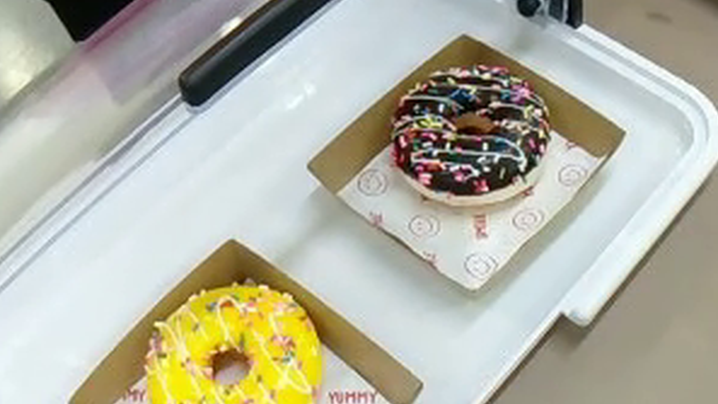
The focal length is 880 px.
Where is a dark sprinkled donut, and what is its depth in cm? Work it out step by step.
Pixel: (470, 129)
Opposite edges: (392, 135), (549, 135)
Apparent size = 549 - 392 = 157 px
Real size ~ 9.1 cm
Depth = focal length * real size / apparent size = 880 * 9.1 / 157 = 51.0 cm
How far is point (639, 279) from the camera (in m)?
0.499
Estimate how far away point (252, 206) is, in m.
0.519
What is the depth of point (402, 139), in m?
0.504
